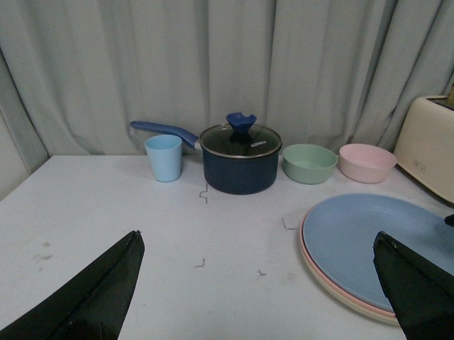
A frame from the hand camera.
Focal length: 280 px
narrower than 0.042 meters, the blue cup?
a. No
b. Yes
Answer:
a.
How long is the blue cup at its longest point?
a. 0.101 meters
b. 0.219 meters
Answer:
a.
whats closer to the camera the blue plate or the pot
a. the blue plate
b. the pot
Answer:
a.
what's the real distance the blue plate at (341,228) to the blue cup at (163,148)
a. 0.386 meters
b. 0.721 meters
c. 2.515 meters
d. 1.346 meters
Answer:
a.
